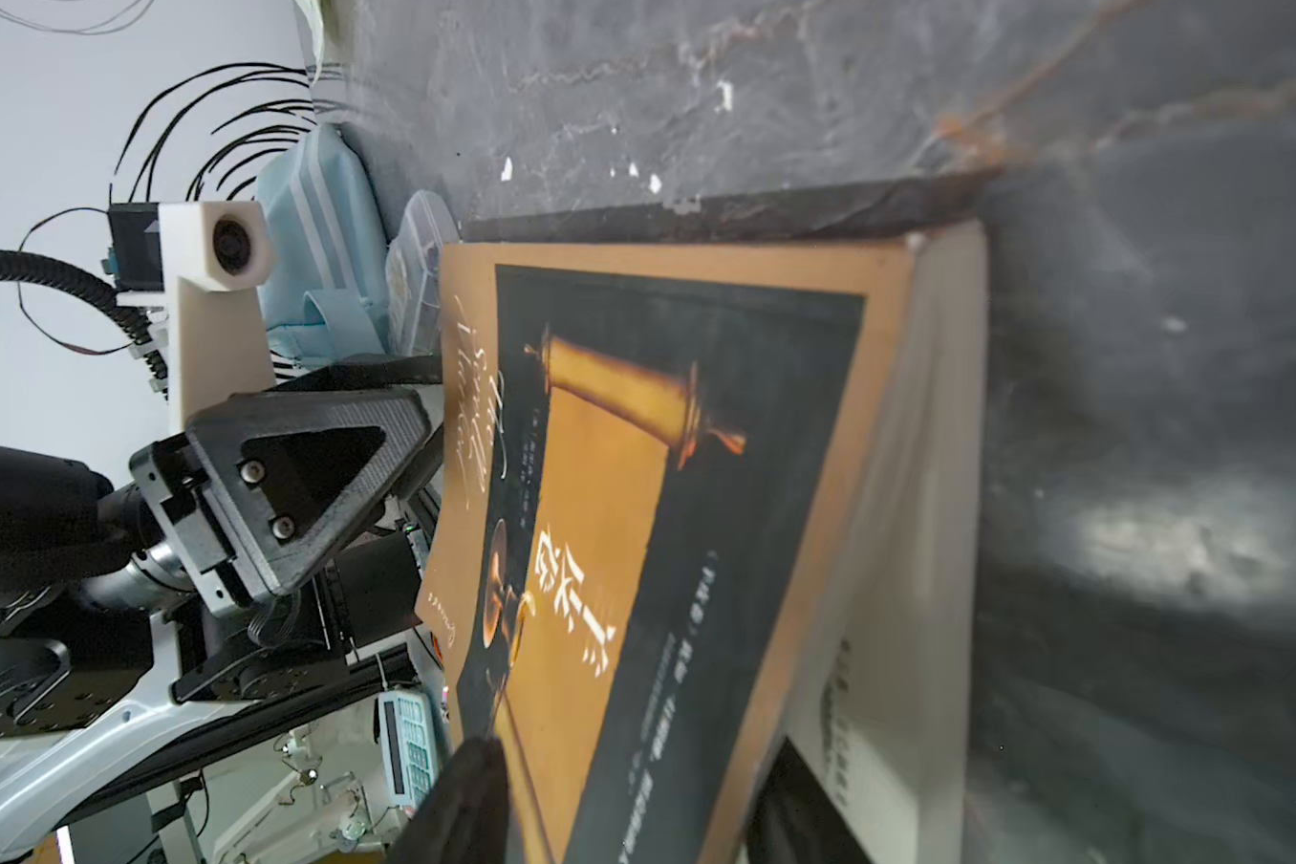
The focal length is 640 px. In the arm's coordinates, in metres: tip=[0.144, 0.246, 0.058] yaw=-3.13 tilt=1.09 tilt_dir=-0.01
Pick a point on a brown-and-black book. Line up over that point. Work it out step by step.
Brown-and-black book: at (667, 525)
Where the gripper would land: (674, 732)
Error right in the picture ≈ -0.019 m
Error up in the picture ≈ 0.021 m
Picture right, in the arm's axes = (cos(yaw), sin(yaw)) = (cos(-3.13), sin(-3.13)) = (-1.000, -0.012)
Picture up, in the arm's axes = (-sin(yaw), cos(yaw)) = (0.012, -1.000)
Move = error right · picture right + error up · picture up = -0.019 · (-1.000, -0.012) + 0.021 · (0.012, -1.000) = (0.019, -0.021) m
Target = tip + move = (0.144, 0.246) + (0.019, -0.021) = (0.163, 0.225) m
Distance to move = √(0.019² + (-0.021)²) = 0.028 m
Lined up to begin with (within 0.02 m)? 0.028 ≥ 0.02, so no
